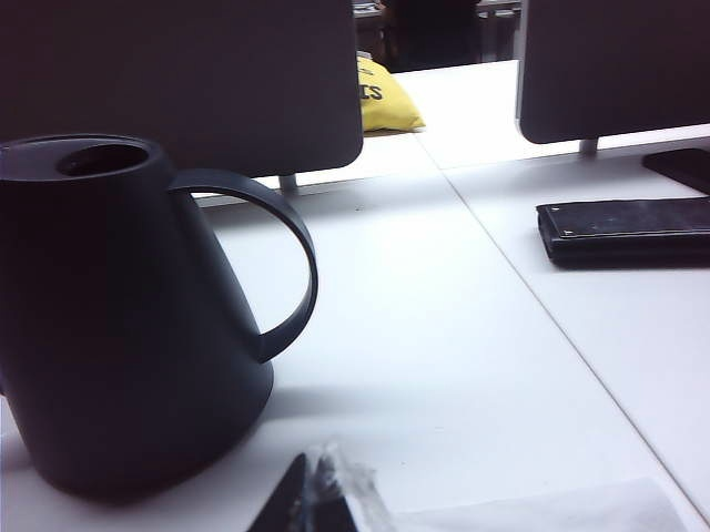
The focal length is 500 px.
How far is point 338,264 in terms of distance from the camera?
474mm

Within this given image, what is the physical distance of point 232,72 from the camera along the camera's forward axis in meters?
0.56

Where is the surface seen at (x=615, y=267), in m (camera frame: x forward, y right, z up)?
(0.424, 0.212, -0.003)

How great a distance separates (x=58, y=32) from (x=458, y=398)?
0.54m

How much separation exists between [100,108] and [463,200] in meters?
0.42

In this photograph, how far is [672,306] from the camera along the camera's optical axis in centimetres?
37.2

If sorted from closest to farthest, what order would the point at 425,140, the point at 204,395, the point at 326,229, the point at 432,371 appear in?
the point at 204,395 → the point at 432,371 → the point at 326,229 → the point at 425,140

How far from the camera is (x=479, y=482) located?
0.855 feet

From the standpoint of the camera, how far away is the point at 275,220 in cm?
57.6

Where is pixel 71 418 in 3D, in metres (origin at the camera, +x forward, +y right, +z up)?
(0.250, -0.143, -0.076)

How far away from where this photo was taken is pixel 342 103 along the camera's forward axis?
1.955 feet

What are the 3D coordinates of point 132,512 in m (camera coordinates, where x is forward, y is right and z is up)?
(0.264, -0.119, -0.129)

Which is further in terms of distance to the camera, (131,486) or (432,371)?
(432,371)

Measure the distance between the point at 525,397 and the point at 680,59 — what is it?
1.721 feet

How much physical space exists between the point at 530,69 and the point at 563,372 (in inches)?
16.40

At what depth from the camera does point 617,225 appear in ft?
1.42

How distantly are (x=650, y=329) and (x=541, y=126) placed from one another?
1.186 ft

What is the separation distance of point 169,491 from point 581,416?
234 mm

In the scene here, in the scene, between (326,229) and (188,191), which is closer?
(188,191)

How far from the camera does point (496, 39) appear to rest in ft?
12.34

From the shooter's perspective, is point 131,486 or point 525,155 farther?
point 525,155

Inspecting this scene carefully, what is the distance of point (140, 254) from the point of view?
0.23 meters

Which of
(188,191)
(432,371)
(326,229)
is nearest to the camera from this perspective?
(188,191)
